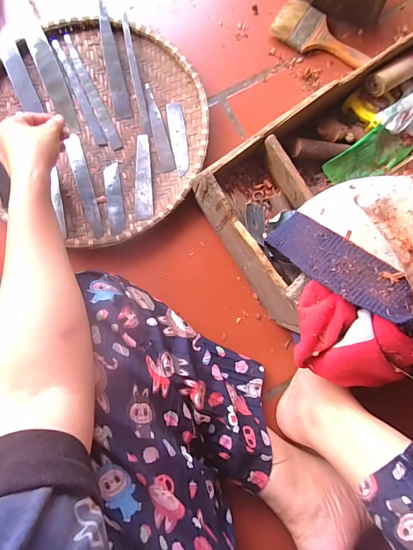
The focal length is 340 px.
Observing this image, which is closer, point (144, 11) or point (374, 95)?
point (374, 95)

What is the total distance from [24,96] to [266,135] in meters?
0.35

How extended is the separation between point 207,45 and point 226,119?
0.12 meters

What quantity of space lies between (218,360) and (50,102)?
1.432ft

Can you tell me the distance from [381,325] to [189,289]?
0.804 feet

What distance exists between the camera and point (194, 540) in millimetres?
332

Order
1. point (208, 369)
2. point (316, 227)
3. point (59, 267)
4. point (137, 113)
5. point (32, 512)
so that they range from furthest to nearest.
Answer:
1. point (137, 113)
2. point (208, 369)
3. point (316, 227)
4. point (59, 267)
5. point (32, 512)

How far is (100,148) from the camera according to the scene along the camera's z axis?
1.546ft

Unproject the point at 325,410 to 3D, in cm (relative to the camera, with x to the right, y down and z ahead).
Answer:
(12.6, 14.4, 39.7)

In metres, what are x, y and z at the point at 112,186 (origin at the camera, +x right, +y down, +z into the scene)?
(-0.136, -0.128, 0.466)

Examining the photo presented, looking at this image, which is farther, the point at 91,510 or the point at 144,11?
the point at 144,11

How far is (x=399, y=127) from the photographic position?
1.430 feet

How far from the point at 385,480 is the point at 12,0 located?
0.76 meters

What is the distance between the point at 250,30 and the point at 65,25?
27.8cm

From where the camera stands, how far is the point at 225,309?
48.3cm

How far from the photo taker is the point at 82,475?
0.761 feet

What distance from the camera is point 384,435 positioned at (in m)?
0.35

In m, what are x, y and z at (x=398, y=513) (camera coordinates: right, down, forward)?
(0.145, 0.182, 0.295)

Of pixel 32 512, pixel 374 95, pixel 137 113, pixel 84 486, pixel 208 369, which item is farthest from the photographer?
pixel 137 113

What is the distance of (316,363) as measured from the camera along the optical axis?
36.7 cm

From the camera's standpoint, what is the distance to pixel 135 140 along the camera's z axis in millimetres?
477

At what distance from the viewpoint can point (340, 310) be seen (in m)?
0.33

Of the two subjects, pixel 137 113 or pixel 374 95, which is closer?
pixel 374 95
